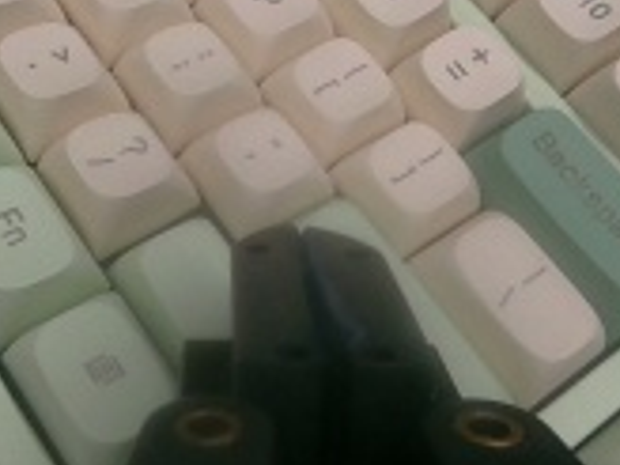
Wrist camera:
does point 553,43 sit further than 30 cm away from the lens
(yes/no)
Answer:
No
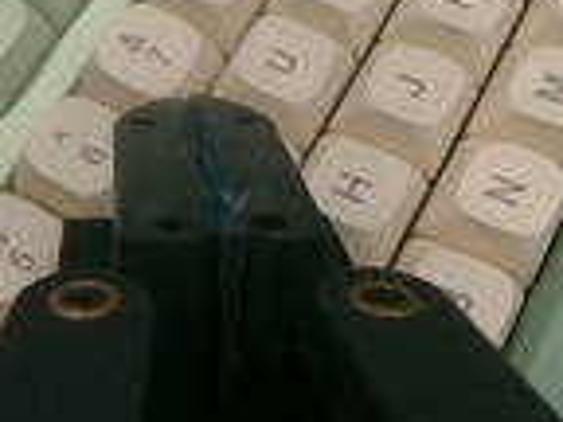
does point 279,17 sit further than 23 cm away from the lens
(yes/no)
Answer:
No
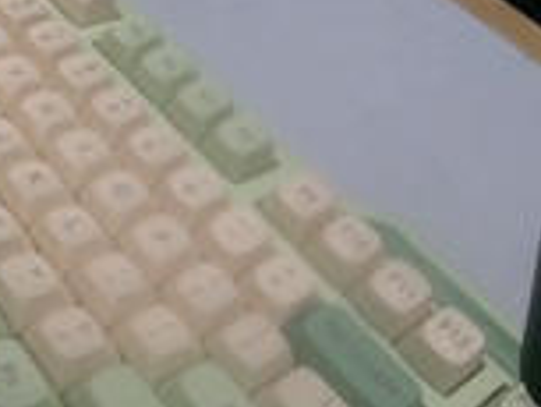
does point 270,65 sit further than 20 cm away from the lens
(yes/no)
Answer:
Yes
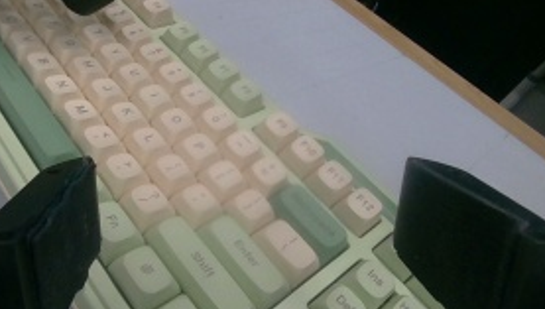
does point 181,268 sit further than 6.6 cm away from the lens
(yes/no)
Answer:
Yes
